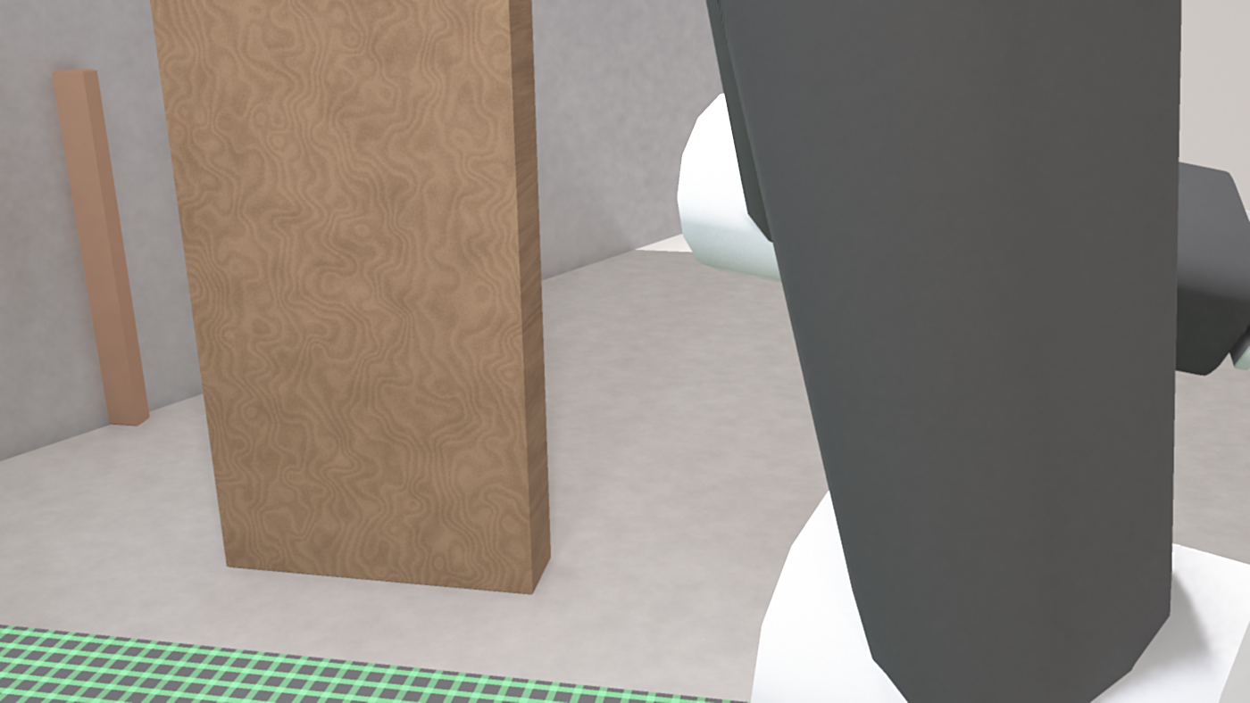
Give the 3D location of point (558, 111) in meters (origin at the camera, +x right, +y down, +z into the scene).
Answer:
(-0.214, -0.771, 3.931)

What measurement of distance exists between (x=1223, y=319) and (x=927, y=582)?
13.26 inches

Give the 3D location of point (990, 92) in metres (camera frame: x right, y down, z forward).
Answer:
(0.043, -0.031, 0.145)

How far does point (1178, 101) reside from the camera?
160 mm

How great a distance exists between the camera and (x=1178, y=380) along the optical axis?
3.119m

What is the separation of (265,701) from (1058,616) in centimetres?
42.4

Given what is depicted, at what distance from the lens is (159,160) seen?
2.877 m

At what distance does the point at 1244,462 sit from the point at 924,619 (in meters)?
2.765

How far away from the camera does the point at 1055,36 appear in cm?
14.2

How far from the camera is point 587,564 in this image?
226.5cm

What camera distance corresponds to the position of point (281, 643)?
79.79 inches

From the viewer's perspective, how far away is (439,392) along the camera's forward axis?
206.0 centimetres

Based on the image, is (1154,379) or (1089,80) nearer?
(1089,80)

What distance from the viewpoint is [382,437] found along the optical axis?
2.110m

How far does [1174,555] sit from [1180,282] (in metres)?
0.266

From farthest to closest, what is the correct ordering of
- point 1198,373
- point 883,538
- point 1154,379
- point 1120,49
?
point 1198,373 → point 883,538 → point 1154,379 → point 1120,49

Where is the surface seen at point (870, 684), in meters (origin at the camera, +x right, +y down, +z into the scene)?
(0.049, 0.066, 0.244)

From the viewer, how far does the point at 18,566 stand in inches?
89.65

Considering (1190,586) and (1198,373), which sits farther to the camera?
(1198,373)

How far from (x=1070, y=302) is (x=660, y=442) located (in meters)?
2.626

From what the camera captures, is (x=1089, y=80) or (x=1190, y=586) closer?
(x=1089, y=80)

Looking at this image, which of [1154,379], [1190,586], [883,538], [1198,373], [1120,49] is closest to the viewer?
[1120,49]

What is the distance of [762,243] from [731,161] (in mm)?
35
